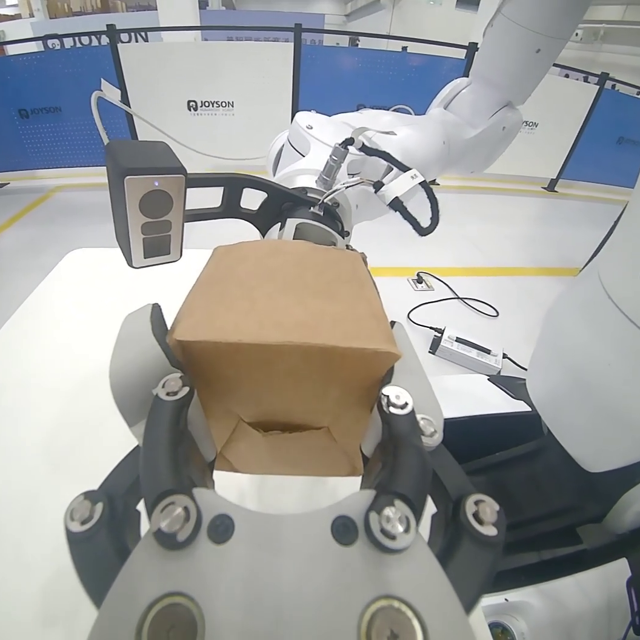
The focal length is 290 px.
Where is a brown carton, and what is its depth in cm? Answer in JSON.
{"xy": [282, 336], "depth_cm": 9.5}
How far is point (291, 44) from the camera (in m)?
2.168
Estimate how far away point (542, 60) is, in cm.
25.4
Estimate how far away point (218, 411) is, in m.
0.112
